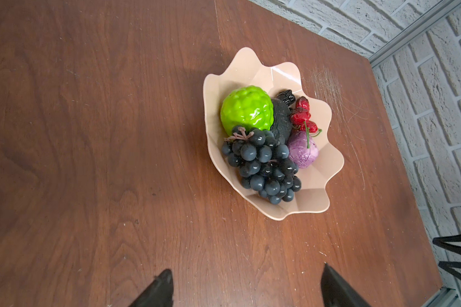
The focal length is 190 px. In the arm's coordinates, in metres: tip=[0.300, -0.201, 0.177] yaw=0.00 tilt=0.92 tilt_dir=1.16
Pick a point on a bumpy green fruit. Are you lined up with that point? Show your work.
Bumpy green fruit: pixel (246, 109)
Spot straight below the gripper: (185, 256)
Error right in the picture: about 0.043 m
Error up in the picture: about 0.162 m
Picture right, in the arm's axes = (cos(yaw), sin(yaw)) = (cos(0.00), sin(0.00)) = (1.000, 0.000)
Picture up, in the arm's axes = (-sin(yaw), cos(yaw)) = (0.000, 1.000)
Move = error right * picture right + error up * picture up = 0.043 * (1.000, 0.000) + 0.162 * (0.000, 1.000) = (0.043, 0.162) m
Target = tip + move = (0.300, -0.201) + (0.043, 0.162) = (0.343, -0.039) m
Distance to move = sqrt(0.043^2 + 0.162^2) = 0.168 m
Lined up (within 0.02 m)? 0.168 >= 0.02, so no
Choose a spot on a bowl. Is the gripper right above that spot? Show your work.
Bowl: pixel (246, 72)
Spot straight below the gripper: (185, 256)
Error right in the picture: about 0.058 m
Error up in the picture: about 0.253 m
Picture right, in the arm's axes = (cos(yaw), sin(yaw)) = (cos(0.00), sin(0.00)) = (1.000, 0.000)
Picture up, in the arm's axes = (-sin(yaw), cos(yaw)) = (0.000, 1.000)
Move = error right * picture right + error up * picture up = 0.058 * (1.000, 0.000) + 0.253 * (0.000, 1.000) = (0.058, 0.253) m
Target = tip + move = (0.300, -0.201) + (0.058, 0.253) = (0.358, 0.052) m
Distance to move = sqrt(0.058^2 + 0.253^2) = 0.260 m
Lined up (within 0.02 m)? 0.260 >= 0.02, so no
